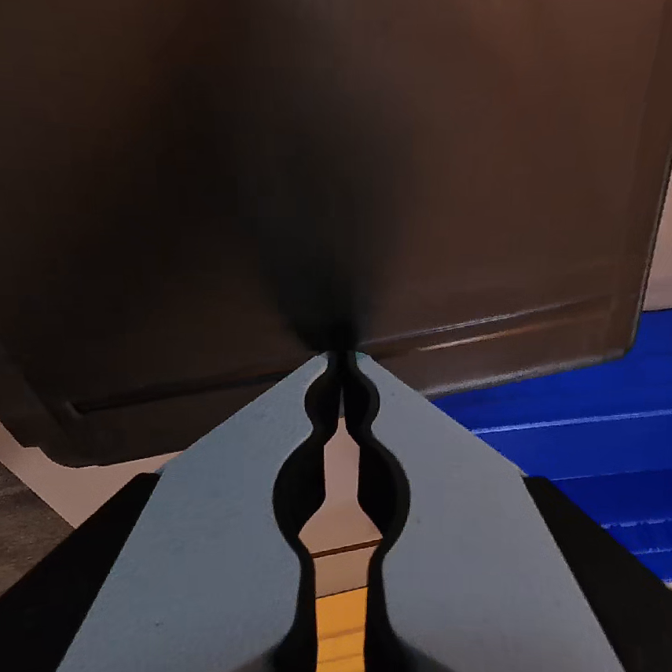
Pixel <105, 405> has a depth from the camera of 0.16 m.
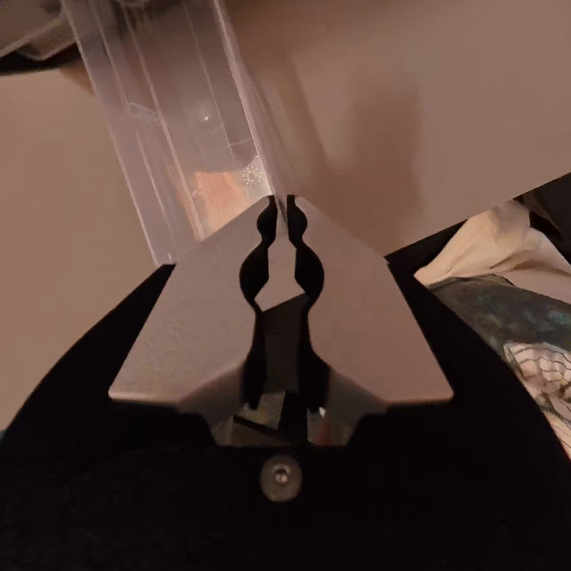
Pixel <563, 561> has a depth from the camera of 0.05 m.
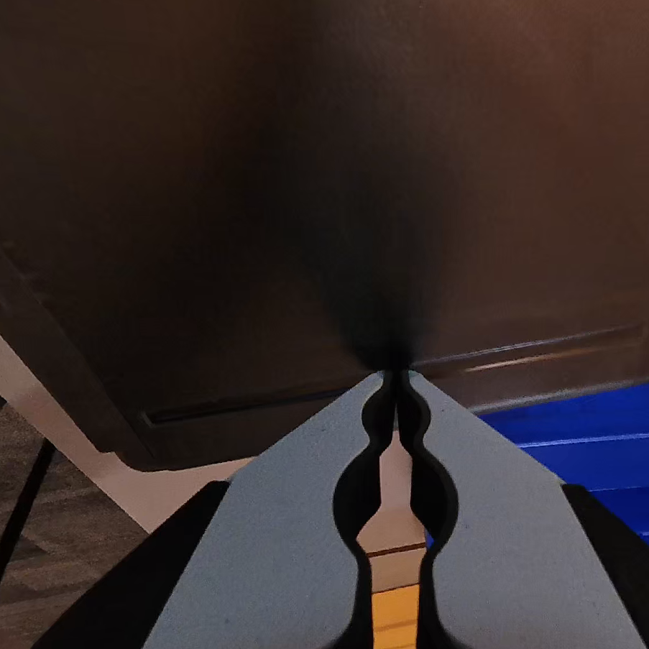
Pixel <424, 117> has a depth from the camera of 0.11 m.
